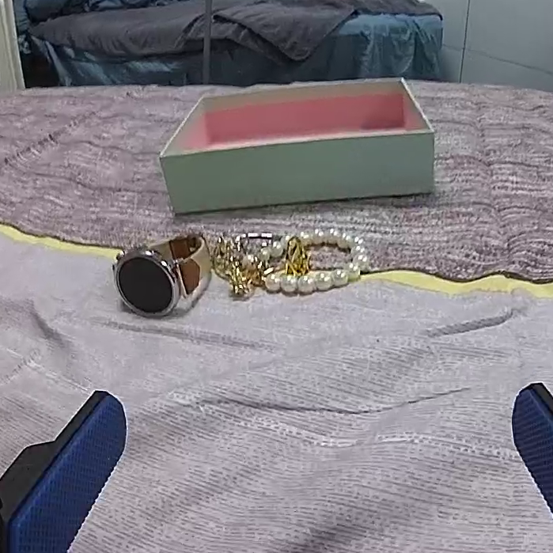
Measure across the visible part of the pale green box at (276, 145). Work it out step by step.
True span ≈ 19.5 cm
Edge pixels: (160, 155), (434, 132)
Span in the image = √((434 - 160)² + (155 - 132)²) = 275 px
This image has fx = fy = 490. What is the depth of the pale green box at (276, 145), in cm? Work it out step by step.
Distance from the camera = focal length · true span / span in the image = 490 · 19.5 / 275 = 34.7 cm
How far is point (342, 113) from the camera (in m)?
0.46
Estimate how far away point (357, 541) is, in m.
0.14
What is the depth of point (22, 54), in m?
1.67
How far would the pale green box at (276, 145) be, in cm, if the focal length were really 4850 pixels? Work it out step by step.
Distance from the camera = focal length · true span / span in the image = 4850 · 19.5 / 275 = 343.9 cm
